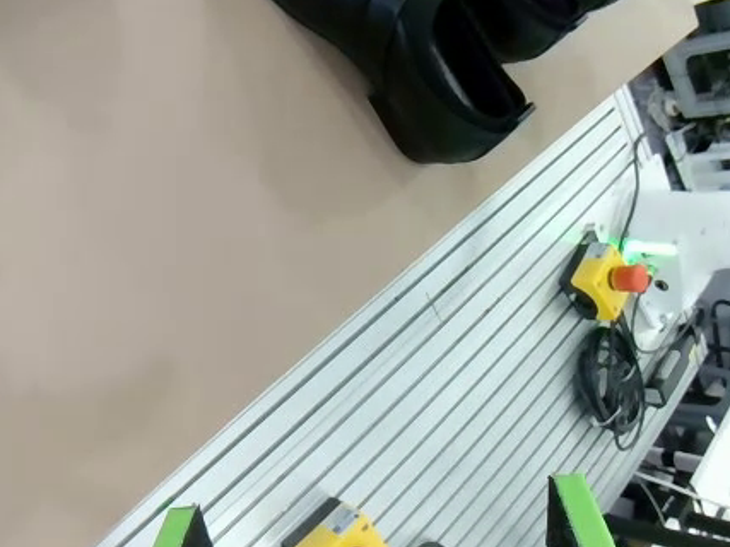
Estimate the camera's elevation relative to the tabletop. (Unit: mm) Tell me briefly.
The camera is at 364 mm.
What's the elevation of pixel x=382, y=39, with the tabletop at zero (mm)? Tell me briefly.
It's 65 mm up.
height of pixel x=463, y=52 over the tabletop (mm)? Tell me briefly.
It's 73 mm up.
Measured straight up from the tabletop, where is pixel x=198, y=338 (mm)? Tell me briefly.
Its height is 0 mm.
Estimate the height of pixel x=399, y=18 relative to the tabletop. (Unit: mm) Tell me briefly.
It's 81 mm up.
